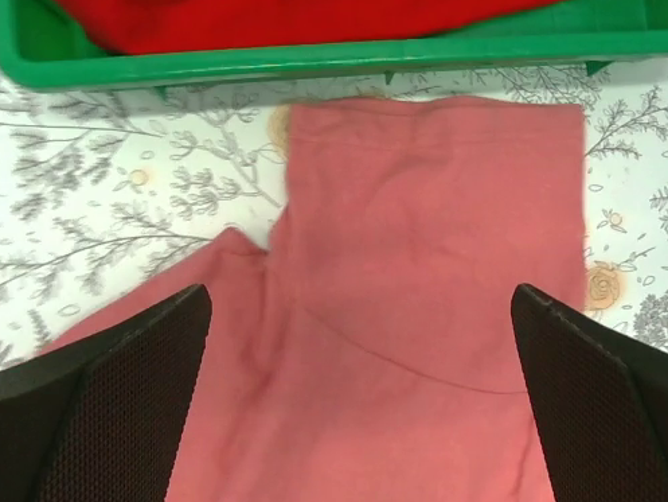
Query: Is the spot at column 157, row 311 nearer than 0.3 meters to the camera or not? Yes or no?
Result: Yes.
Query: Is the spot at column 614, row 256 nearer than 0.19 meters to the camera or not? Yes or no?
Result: No.
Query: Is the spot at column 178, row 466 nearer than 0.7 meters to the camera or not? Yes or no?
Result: Yes.
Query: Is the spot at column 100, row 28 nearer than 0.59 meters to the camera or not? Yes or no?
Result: Yes.
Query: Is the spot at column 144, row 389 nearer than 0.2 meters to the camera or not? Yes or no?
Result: Yes.
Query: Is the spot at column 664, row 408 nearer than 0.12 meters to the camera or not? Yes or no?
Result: Yes.
